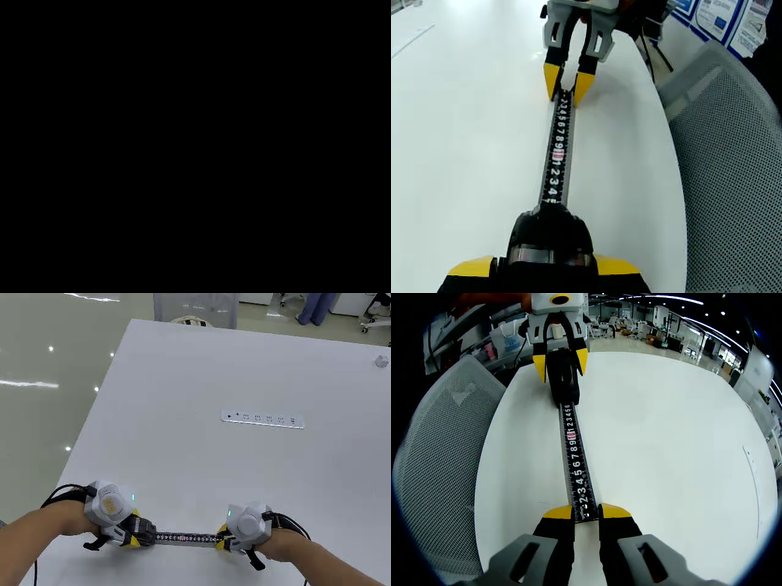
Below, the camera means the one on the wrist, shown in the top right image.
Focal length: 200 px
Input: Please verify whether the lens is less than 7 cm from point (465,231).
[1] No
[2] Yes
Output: [1]
